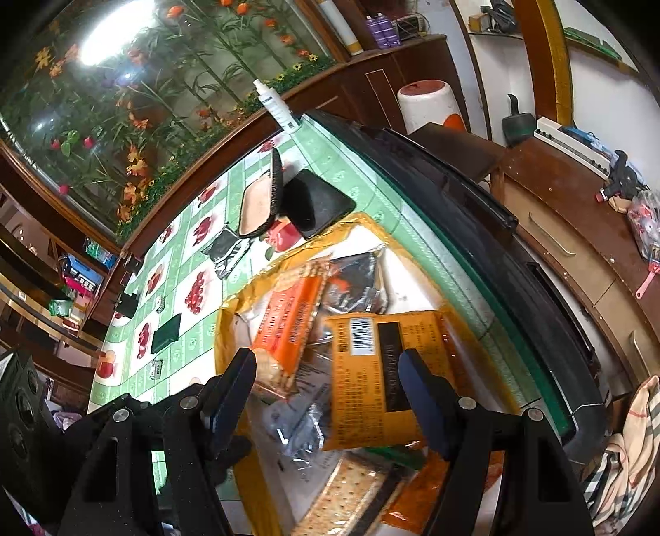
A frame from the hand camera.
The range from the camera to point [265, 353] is 18cm.
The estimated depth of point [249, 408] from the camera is 21cm.
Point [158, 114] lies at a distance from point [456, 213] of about 148cm.
